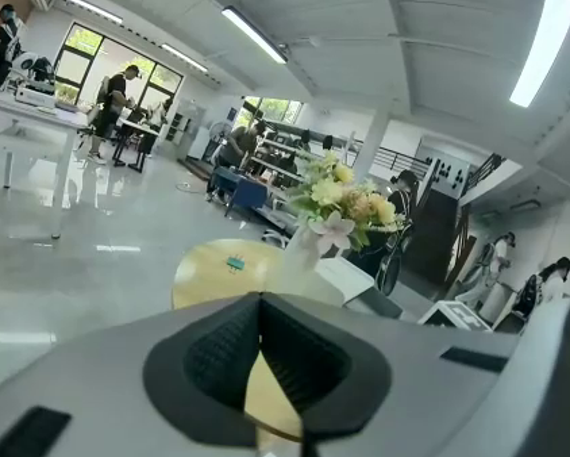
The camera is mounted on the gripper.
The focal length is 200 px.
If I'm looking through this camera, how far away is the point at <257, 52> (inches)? Maybe 110.7 inches.
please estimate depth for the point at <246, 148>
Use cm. The camera is 327.1 centimetres from the point at <246, 148>.
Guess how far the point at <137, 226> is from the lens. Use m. The point at <137, 226> sits about 1.574 metres away.
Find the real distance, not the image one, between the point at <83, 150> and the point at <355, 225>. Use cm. Close to 407.8 centimetres.
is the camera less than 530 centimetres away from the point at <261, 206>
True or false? true
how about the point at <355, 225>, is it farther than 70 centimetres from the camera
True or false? false
